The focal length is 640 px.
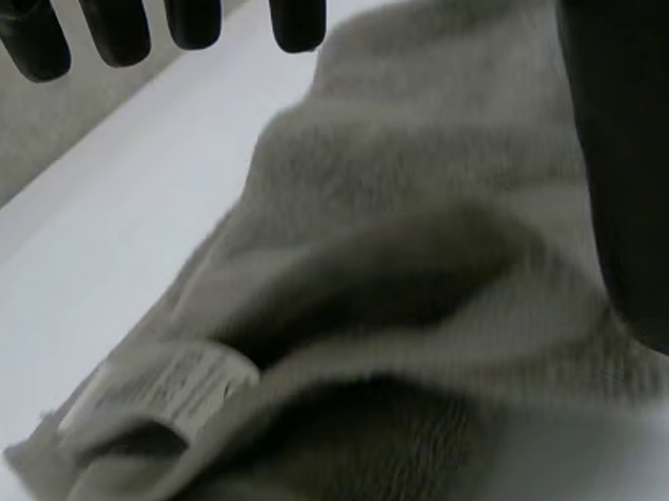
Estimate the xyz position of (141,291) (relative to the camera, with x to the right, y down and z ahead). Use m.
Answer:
(-0.113, 0.024, 0.371)

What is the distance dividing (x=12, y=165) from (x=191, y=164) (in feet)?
1.005

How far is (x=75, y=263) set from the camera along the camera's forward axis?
454 mm

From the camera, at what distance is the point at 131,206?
1.604 feet

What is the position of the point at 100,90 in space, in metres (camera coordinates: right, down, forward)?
(-0.284, -0.194, 0.762)

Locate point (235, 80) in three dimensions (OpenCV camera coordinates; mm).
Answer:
(-97, -167, 626)

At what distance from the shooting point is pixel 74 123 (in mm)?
738

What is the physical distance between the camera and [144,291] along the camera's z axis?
36.9 cm

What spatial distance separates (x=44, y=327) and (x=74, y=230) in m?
0.131

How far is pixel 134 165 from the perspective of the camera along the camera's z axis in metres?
0.567

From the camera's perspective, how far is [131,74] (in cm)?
79.0

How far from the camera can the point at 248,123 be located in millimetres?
511

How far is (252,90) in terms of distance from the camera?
1.889ft

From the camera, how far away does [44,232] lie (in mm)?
539

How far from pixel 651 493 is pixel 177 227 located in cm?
31.5

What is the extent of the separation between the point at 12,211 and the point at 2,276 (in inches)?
6.57

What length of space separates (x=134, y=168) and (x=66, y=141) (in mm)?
225
